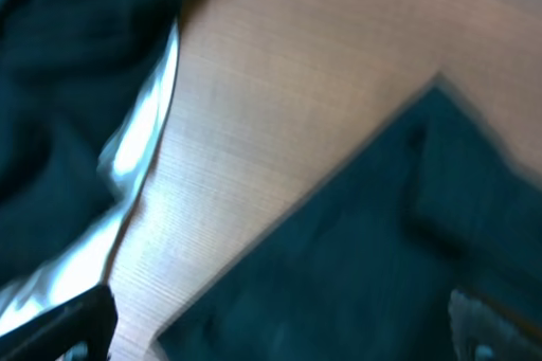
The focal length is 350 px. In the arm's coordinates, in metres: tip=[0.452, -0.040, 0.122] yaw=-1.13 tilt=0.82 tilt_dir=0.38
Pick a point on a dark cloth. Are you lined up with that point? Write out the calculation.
Dark cloth: pixel (426, 221)
Spot straight below the gripper: (268, 305)
Gap right in the picture ≈ 0.108 m
Gap up in the picture ≈ 0.056 m
Picture right, in the arm's axes = (cos(yaw), sin(yaw)) = (cos(-1.13), sin(-1.13)) = (0.427, -0.904)
Picture up, in the arm's axes = (-sin(yaw), cos(yaw)) = (0.904, 0.427)
Move = gap right * picture right + gap up * picture up = 0.108 * (0.427, -0.904) + 0.056 * (0.904, 0.427) = (0.097, -0.074) m
Goal = tip + move = (0.452, -0.040) + (0.097, -0.074) = (0.549, -0.114) m
Distance to move = sqrt(0.097^2 + (-0.074)^2) = 0.122 m
Lined up (within 0.02 m)? 0.122 >= 0.02, so no
